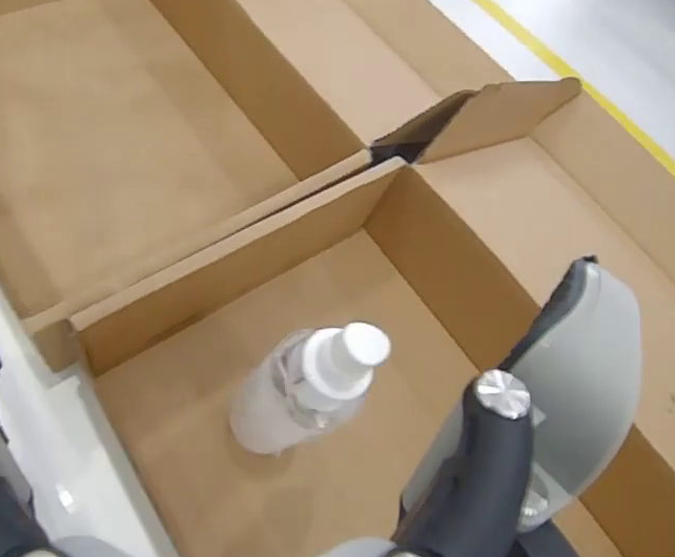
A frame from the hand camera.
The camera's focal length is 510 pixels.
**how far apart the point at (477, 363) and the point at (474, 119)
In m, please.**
~0.151 metres

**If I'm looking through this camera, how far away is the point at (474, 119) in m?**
~0.317 metres

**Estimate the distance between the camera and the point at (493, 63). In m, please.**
~0.466 metres

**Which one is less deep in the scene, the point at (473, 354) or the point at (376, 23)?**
the point at (473, 354)

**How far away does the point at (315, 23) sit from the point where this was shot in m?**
~0.386 metres

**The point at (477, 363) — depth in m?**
~0.334 metres

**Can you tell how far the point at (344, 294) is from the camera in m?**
~0.325 metres

